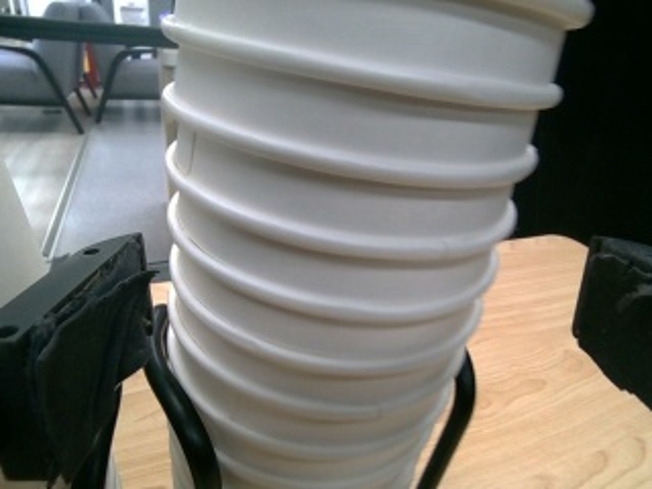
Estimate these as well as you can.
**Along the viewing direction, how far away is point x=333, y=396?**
3.8 in

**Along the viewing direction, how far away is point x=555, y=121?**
53.7 in

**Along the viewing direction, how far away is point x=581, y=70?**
50.2 in

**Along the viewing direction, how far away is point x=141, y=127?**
121.6 in

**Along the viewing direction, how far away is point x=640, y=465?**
10.5 in

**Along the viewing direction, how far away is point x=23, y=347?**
2.3 in

